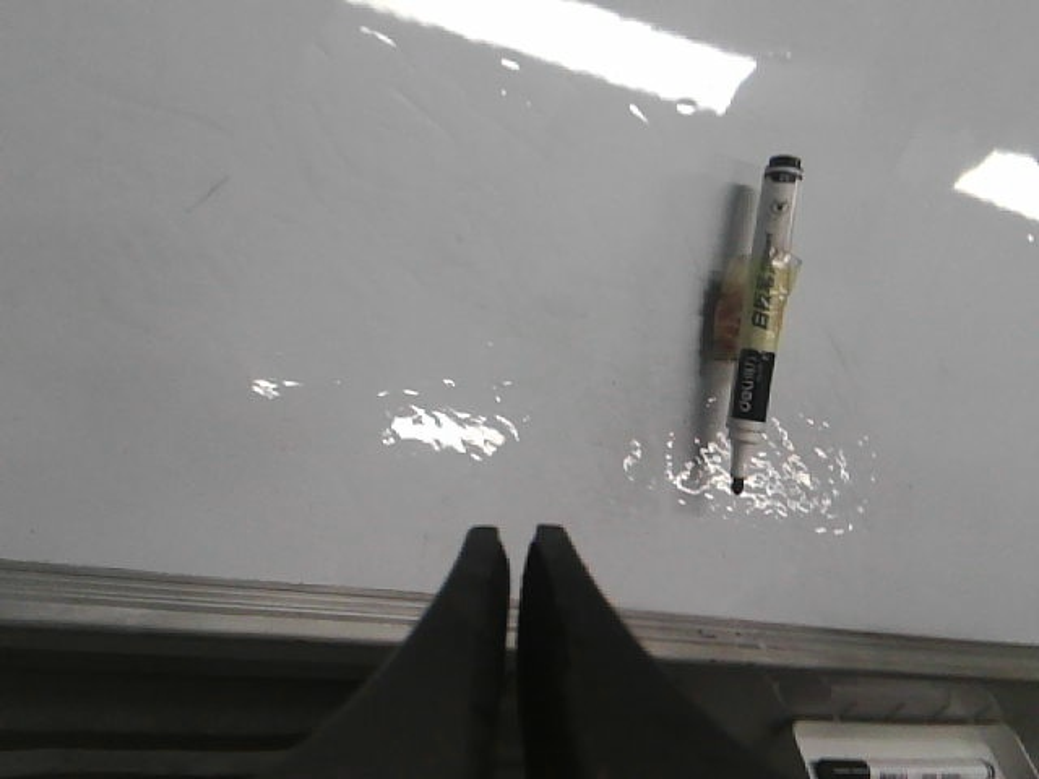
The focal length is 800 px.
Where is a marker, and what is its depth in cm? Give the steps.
Pixel: (773, 266)
Edge pixels: (736, 494), (789, 155)
Span in the image = √((789 − 736)² + (494 − 155)²) = 343 px
Real span ≈ 13.5 cm
Distance from the camera = focal length × real span ÷ span in the image = 800 × 13.5 ÷ 343 = 31.5 cm
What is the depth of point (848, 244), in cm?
35.4
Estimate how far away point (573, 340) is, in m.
0.31
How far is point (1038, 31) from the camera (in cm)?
38.8
